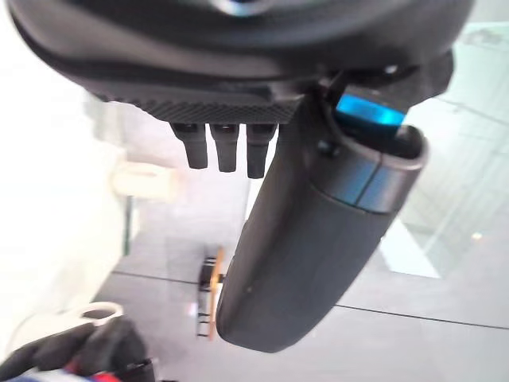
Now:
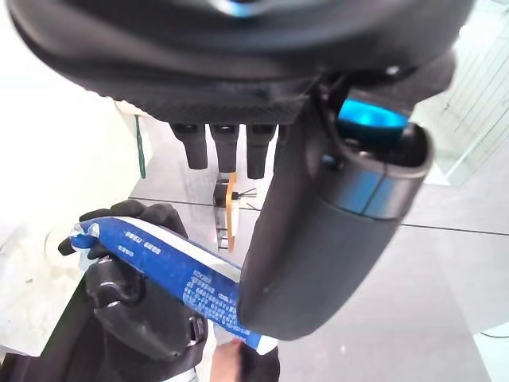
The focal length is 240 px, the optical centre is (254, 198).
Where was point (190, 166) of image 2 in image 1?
moved
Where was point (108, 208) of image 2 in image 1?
moved
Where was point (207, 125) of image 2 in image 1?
on the gripper
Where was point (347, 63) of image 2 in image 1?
on the gripper
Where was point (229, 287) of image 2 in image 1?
moved
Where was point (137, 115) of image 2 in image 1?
moved
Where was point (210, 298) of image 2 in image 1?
out of view
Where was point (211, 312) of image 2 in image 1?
out of view
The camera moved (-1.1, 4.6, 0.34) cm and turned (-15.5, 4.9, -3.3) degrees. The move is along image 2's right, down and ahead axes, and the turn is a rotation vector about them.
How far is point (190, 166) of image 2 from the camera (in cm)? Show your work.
In image 1: it moved, so can't triangulate
Depth ~ 5.4 cm
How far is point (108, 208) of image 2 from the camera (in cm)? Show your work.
In image 1: it moved, so can't triangulate
Depth ~ 5.6 cm
